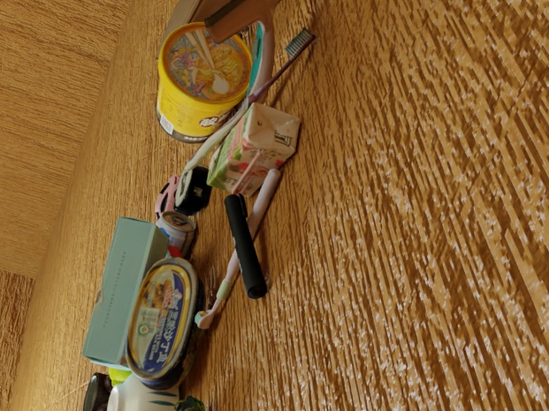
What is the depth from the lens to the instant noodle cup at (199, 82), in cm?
103.4
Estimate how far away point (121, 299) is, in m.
0.94
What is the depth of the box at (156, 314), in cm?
106.6
